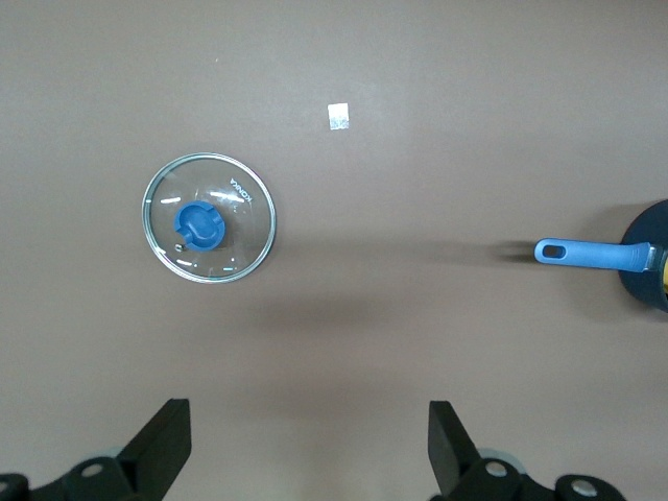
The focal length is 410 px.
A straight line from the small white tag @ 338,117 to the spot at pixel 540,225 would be 31.5 cm long.
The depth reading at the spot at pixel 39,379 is 59.2 cm.
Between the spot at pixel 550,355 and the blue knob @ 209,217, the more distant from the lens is the spot at pixel 550,355.
